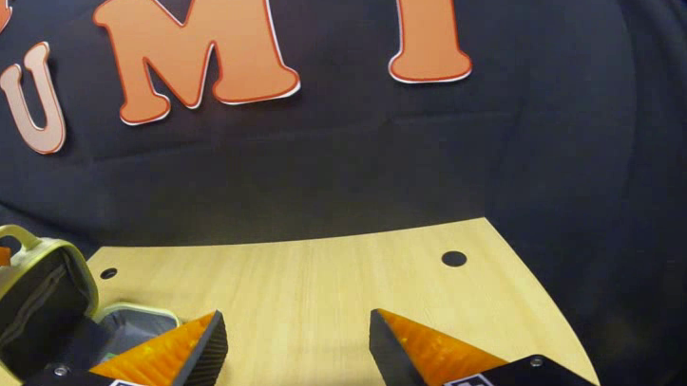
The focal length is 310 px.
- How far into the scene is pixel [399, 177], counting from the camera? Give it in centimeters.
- 62.5 cm
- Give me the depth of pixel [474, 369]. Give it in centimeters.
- 9.0 cm
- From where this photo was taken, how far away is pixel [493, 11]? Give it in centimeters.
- 43.9 cm
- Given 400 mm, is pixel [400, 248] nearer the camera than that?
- nope
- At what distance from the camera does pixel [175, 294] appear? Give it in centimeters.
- 53.9 cm
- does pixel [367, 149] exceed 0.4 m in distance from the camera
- yep
